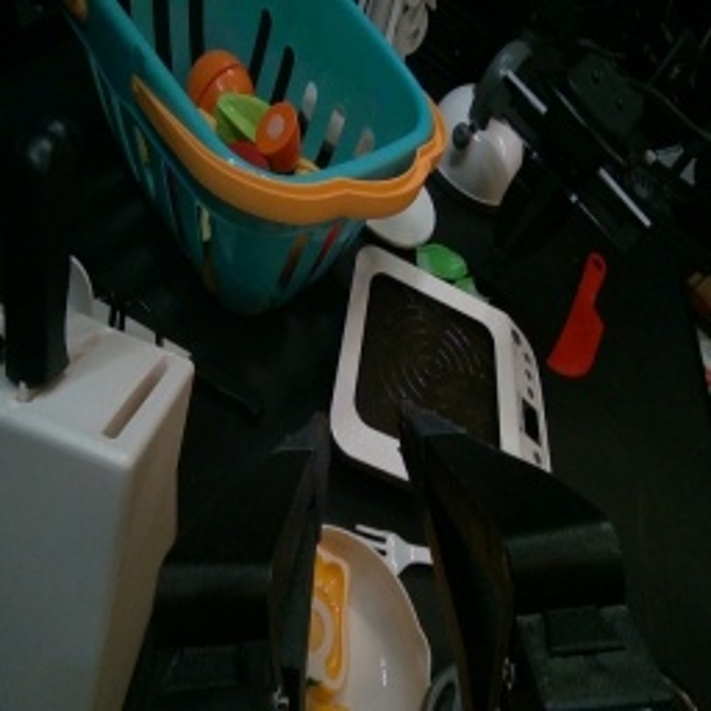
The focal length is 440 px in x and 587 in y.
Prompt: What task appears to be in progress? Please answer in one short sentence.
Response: A gripper appears to be handling or arranging toy kitchen items on a dark surface.

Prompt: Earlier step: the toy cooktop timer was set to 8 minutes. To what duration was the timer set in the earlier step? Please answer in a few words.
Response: 8 minutes

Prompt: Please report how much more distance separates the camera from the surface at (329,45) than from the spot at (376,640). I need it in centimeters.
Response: 9.6 centimetres

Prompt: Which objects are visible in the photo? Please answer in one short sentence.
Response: The photo shows a teal basket of toy food, a toy cooktop, a white knife block, a red toy knife, a white fork, a pale dish holding a yellow item, and a white kettle-like object.

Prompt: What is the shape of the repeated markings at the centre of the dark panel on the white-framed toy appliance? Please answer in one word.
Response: Circular

